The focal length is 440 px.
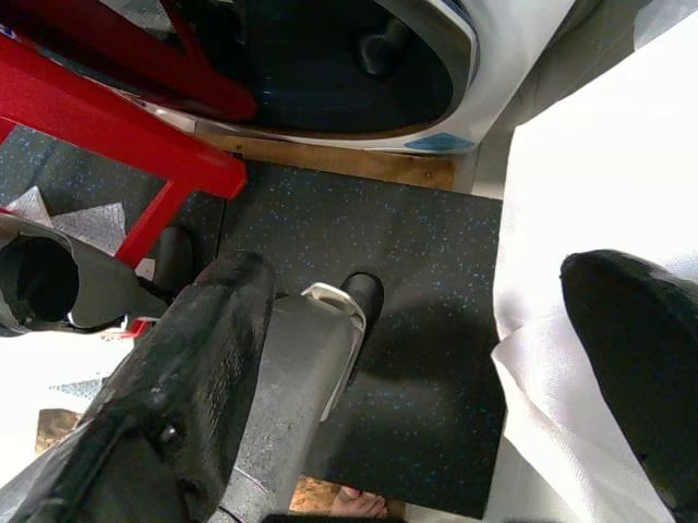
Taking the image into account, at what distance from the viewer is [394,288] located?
65.4 cm

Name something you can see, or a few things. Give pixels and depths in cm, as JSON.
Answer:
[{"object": "dark speckled floor mat", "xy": [426, 250], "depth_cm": 64.6}]

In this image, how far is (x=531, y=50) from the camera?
1.106 feet

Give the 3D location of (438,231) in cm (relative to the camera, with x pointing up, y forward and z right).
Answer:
(3.4, 64.4, 13.1)

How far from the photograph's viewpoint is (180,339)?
62 millimetres

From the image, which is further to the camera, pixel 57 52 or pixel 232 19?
pixel 232 19

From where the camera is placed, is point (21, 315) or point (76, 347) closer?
point (21, 315)

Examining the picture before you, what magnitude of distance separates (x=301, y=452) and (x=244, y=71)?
1.993 ft

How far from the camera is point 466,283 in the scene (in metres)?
0.636

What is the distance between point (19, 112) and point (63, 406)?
595mm

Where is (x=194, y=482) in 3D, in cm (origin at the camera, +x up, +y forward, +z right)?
(-3.3, 6.2, -2.2)

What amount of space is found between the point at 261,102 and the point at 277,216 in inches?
6.65

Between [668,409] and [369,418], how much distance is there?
641mm

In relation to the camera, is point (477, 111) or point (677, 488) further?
point (477, 111)

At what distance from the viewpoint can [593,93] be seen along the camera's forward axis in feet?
0.763

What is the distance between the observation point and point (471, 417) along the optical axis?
0.638 meters

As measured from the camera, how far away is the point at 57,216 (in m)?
0.747

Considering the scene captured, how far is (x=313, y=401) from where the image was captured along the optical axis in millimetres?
184
